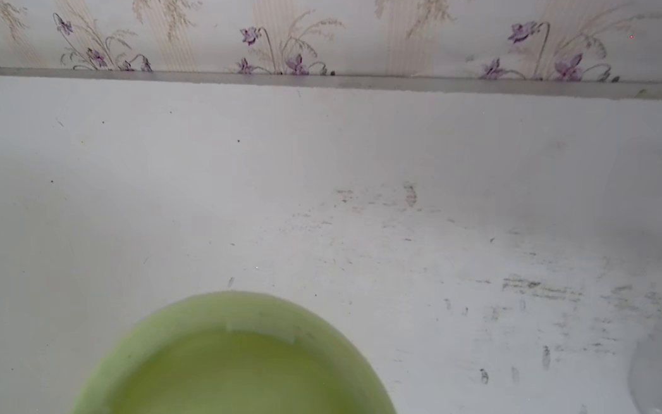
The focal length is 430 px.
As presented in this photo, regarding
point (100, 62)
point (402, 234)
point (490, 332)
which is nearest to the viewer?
point (490, 332)

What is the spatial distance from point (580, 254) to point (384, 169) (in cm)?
14.3

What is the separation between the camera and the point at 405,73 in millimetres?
447

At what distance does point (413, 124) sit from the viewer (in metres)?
0.392

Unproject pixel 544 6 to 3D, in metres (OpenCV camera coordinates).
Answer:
(0.157, -0.143, 0.381)

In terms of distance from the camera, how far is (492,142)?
38.0 cm

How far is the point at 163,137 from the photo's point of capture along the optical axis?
1.319 ft

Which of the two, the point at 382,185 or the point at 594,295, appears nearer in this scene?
the point at 594,295

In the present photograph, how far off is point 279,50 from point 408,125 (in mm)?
153

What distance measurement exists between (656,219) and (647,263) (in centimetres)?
3.2

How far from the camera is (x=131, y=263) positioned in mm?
346

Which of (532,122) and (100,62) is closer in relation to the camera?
(532,122)

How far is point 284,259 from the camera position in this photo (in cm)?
34.2

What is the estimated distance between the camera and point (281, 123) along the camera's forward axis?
1.313ft

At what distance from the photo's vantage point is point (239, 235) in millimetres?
353

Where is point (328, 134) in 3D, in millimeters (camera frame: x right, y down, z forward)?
(-6, -60, 393)

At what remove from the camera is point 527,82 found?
16.68 inches

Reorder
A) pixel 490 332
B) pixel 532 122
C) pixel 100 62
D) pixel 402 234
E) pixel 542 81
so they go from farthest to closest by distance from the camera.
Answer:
pixel 100 62
pixel 542 81
pixel 532 122
pixel 402 234
pixel 490 332

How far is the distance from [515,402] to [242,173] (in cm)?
25.6

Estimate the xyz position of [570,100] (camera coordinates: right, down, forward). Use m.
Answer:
(0.182, -0.077, 0.393)

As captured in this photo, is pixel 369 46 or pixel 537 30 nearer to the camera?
pixel 537 30

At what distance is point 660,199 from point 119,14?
489mm

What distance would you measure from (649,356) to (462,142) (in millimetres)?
177
